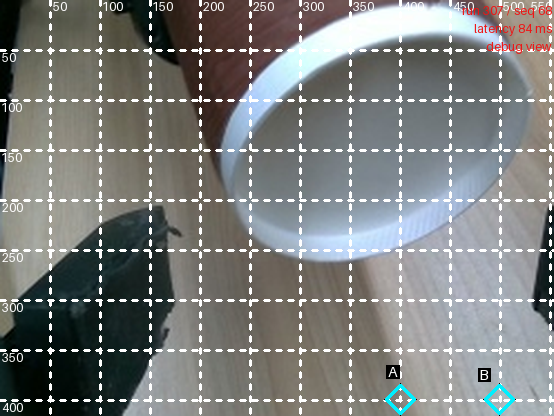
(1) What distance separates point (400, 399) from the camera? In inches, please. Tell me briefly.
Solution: Seen from the camera, point (400, 399) lies at a depth of 6.8 inches.
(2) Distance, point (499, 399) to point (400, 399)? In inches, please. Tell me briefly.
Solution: A straight line from point (499, 399) to point (400, 399) would be 1.4 inches long.
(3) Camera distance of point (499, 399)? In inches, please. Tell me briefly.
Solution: The z-distance from the camera to point (499, 399) is 6.6 inches.
